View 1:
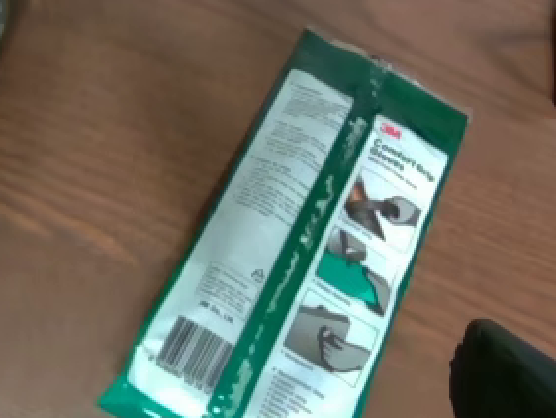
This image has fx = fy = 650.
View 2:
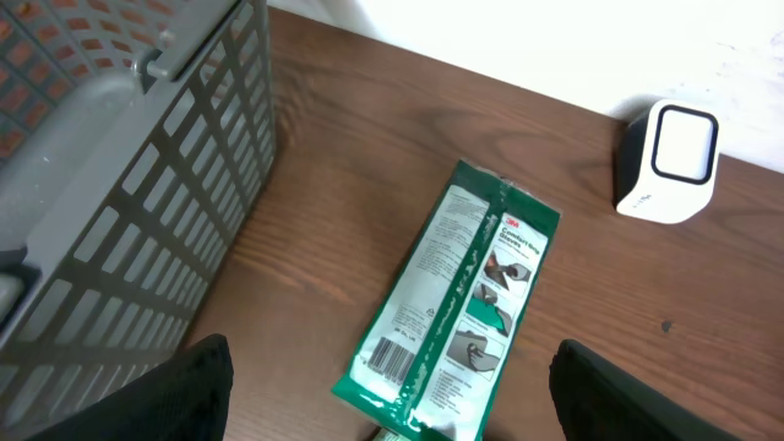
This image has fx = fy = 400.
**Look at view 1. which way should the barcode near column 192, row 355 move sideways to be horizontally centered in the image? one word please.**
right

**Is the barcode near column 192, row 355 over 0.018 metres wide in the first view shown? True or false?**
true

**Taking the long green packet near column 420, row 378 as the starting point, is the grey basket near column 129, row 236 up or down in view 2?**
up

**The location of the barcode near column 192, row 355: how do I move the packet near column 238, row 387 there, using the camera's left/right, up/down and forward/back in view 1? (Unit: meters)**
left by 0.026 metres, up by 0.017 metres, forward by 0.004 metres

